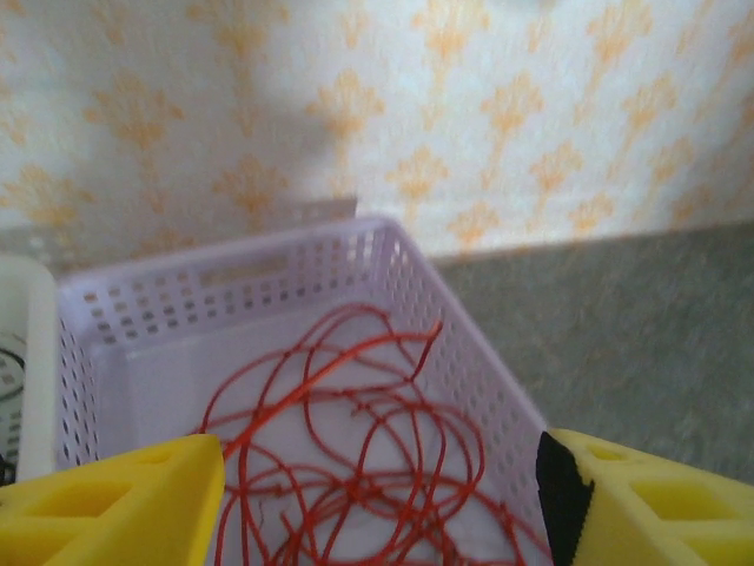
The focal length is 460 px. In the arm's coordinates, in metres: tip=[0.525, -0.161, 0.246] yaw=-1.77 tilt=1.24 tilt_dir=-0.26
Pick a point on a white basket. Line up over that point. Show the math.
White basket: pixel (158, 329)
Spot straight below the gripper: below the picture
Offset right in the picture ≈ -0.138 m
Offset up in the picture ≈ 0.181 m
Picture right, in the arm's axes = (cos(yaw), sin(yaw)) = (cos(-1.77), sin(-1.77)) = (-0.198, -0.980)
Picture up, in the arm's axes = (-sin(yaw), cos(yaw)) = (0.980, -0.198)
Move = offset right * picture right + offset up * picture up = -0.138 * (-0.198, -0.980) + 0.181 * (0.980, -0.198) = (0.205, 0.099) m
New position = tip + move = (0.525, -0.161) + (0.205, 0.099) = (0.730, -0.062) m
Distance to move = sqrt(0.205^2 + 0.099^2) = 0.228 m
Lined up before the move (within 0.02 m)? 0.228 >= 0.02, so no
